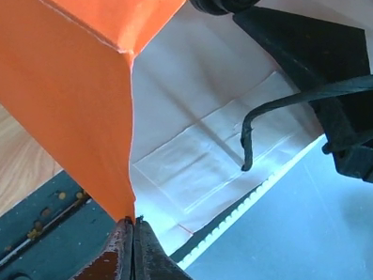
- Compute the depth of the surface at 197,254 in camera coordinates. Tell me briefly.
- Depth: 436 mm.
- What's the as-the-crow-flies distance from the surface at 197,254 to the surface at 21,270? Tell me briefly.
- About 188 mm.
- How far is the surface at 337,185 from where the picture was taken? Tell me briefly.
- Somewhere near 562 mm.
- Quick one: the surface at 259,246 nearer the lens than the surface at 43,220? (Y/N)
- N
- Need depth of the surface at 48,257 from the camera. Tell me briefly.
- The depth is 346 mm.
